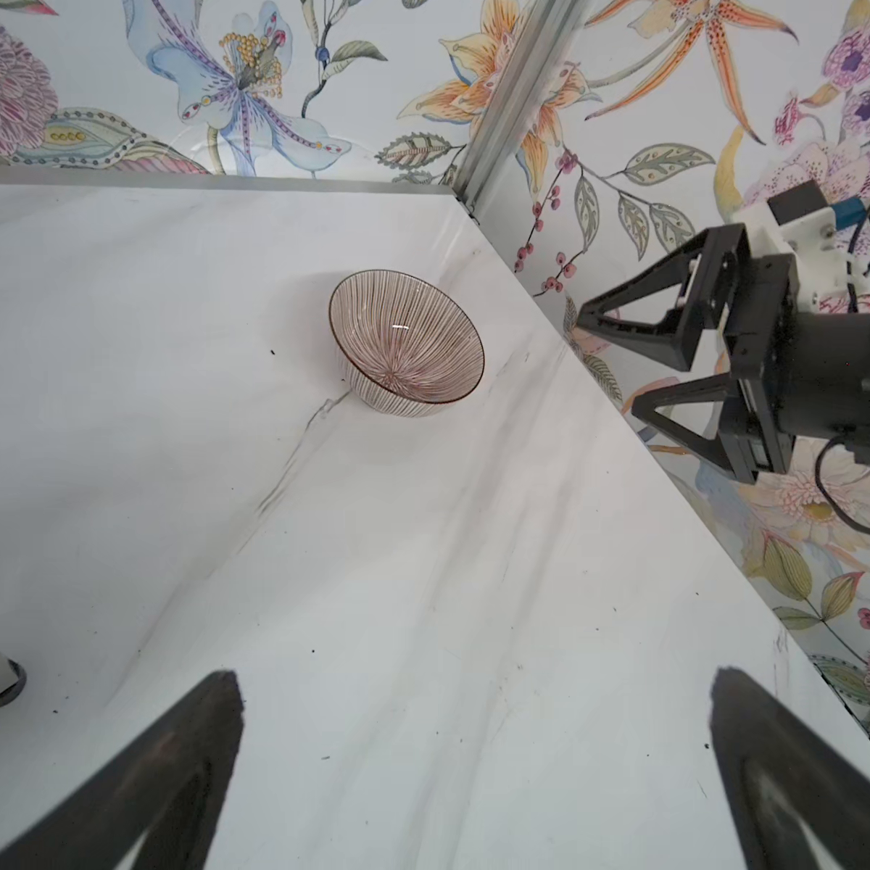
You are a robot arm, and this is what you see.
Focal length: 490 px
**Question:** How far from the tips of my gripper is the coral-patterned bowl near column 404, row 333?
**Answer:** 32.7 centimeters.

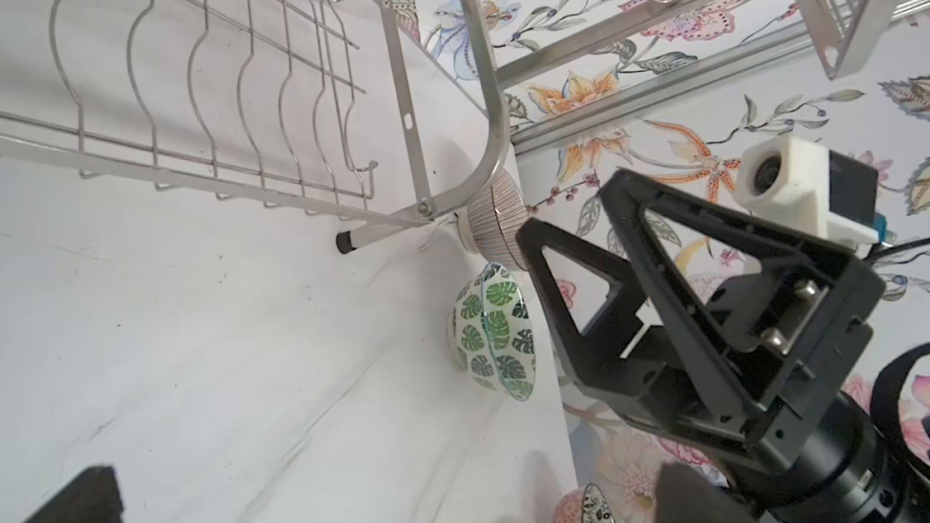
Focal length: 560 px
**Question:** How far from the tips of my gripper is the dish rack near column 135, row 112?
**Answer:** 27.1 centimeters.

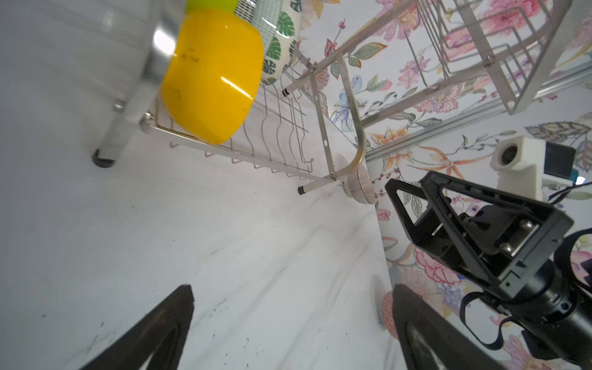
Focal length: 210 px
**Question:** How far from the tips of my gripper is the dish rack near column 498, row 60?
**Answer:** 36.1 centimeters.

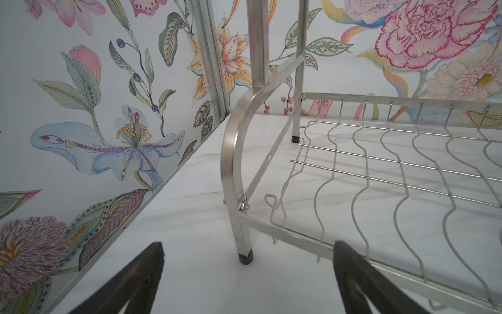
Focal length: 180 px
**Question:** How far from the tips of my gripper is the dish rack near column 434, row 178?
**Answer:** 30.8 centimeters.

